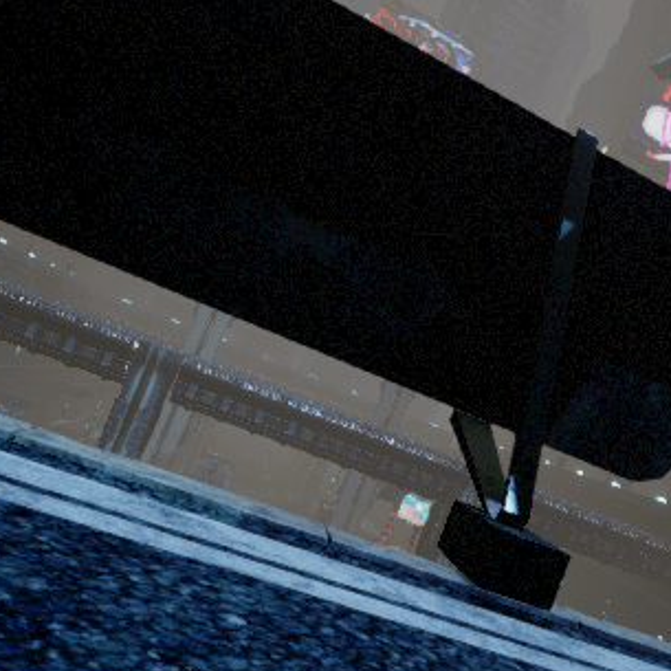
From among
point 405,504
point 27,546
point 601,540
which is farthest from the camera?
point 405,504

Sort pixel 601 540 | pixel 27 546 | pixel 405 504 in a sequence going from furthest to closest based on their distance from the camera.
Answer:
pixel 405 504
pixel 601 540
pixel 27 546

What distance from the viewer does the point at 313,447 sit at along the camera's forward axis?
29019 mm

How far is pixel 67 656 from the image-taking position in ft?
4.09

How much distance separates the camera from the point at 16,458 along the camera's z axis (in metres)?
2.67

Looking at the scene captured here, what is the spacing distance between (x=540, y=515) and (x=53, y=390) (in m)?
52.2

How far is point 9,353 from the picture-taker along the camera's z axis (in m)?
57.2

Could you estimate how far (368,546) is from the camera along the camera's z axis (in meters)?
3.04

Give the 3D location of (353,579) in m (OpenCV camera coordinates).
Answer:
(0.07, 0.88, 2.45)

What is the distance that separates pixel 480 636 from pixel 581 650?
2.04 feet

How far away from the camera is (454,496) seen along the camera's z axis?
3019cm

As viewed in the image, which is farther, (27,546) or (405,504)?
(405,504)

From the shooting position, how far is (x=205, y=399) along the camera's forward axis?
1122 inches

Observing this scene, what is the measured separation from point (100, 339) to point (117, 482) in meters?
26.4

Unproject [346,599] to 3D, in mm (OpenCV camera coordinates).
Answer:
(43, 841, 2168)

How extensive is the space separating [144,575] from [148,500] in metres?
0.96

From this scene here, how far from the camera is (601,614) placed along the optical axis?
122 ft

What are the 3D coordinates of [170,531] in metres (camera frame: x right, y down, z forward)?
(-0.50, 0.63, 2.28)

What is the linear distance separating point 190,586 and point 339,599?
532mm

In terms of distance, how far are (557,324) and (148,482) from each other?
7.81 feet

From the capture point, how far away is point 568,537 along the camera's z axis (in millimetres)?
29499
